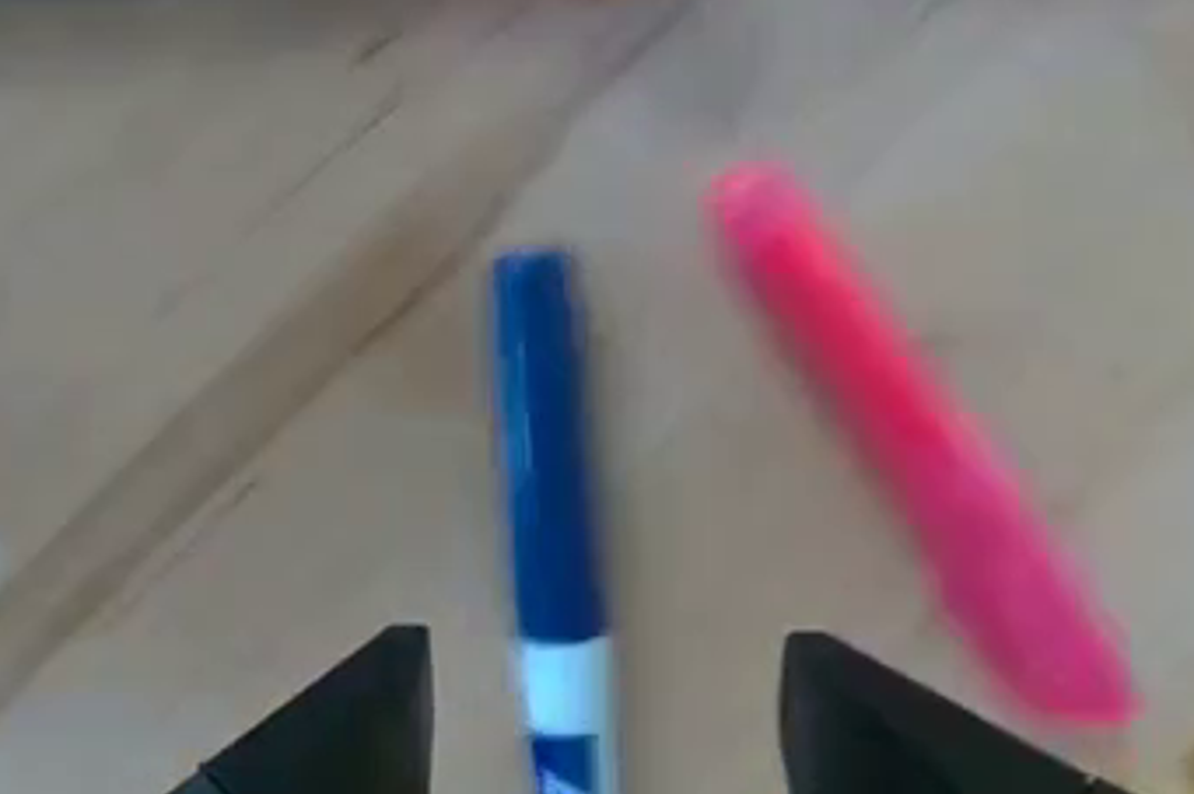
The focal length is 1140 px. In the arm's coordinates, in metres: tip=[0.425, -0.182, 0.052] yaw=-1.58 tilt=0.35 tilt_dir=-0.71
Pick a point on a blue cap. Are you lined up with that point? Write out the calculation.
Blue cap: pixel (547, 624)
Spot straight below the gripper: (555, 633)
Gap right in the picture ≈ 0.000 m
Gap up in the picture ≈ 0.001 m
Picture right, in the arm's axes = (cos(yaw), sin(yaw)) = (cos(-1.58), sin(-1.58)) = (-0.009, -1.000)
Picture up, in the arm's axes = (-sin(yaw), cos(yaw)) = (1.000, -0.009)
Move = gap right × picture right + gap up × picture up = 0.000 × (-0.009, -1.000) + 0.001 × (1.000, -0.009) = (0.001, 0.000) m
New position = tip + move = (0.425, -0.182) + (0.001, 0.000) = (0.426, -0.182) m
Length of the move = √(0.001² + 0.000²) = 0.001 m
Lined up (within 0.02 m)? 0.001 < 0.02, so yes
